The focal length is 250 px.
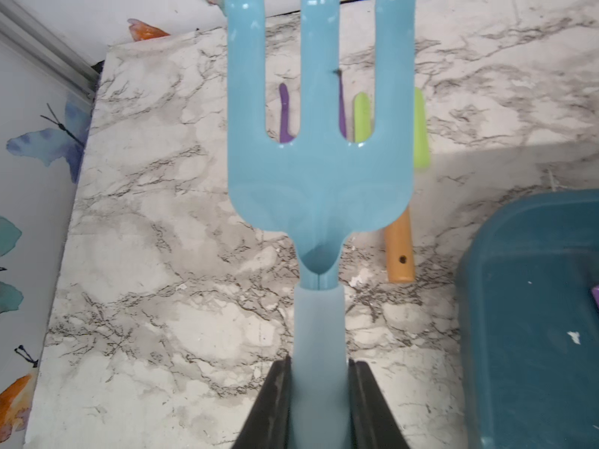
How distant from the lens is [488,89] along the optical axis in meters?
0.240

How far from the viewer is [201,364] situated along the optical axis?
0.245 meters

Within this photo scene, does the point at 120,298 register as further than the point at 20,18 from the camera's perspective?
No

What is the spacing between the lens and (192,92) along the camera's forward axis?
1.064 feet

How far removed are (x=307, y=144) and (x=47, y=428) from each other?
1.250 ft

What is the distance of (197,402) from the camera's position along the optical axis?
23.8 centimetres

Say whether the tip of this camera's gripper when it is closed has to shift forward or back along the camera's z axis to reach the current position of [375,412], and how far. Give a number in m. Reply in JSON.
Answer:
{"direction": "back", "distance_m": 0.030}

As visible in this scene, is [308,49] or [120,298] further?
[120,298]

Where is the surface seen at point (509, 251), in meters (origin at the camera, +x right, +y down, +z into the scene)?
(0.170, 0.020, 0.192)

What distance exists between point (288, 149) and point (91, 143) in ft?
1.227

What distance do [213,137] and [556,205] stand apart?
12.28 inches

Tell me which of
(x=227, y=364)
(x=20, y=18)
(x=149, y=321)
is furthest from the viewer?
(x=20, y=18)

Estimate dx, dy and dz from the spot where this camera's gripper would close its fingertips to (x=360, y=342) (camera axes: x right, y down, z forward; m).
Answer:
(0.048, 0.045, 0.121)

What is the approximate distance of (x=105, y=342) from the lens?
273 mm

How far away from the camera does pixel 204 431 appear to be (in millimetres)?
231

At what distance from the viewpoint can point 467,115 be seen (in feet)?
0.786

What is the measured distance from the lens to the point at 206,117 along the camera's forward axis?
0.310m

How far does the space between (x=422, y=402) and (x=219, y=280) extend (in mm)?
208

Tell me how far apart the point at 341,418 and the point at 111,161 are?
375 mm

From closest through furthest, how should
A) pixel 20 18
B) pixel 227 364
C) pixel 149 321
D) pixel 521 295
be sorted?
pixel 521 295 < pixel 227 364 < pixel 149 321 < pixel 20 18

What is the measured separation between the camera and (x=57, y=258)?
369mm

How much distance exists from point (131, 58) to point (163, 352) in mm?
359

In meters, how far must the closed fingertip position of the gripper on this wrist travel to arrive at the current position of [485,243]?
0.127

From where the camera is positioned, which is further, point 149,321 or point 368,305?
point 149,321

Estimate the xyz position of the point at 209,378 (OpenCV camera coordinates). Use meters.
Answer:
(-0.084, 0.136, 0.240)

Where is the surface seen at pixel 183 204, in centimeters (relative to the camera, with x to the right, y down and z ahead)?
(-12.8, -2.0, 29.0)

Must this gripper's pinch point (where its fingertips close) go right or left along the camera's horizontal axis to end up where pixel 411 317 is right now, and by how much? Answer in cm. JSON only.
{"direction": "right", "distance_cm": 9.1}
